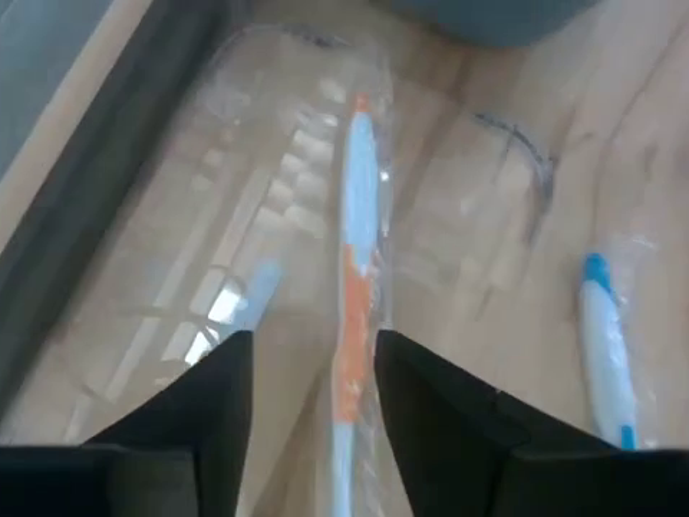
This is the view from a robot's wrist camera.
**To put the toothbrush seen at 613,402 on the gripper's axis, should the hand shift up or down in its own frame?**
down

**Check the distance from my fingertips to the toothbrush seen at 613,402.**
12.5 cm

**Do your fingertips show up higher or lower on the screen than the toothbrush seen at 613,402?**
higher

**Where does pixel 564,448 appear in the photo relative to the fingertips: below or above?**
below

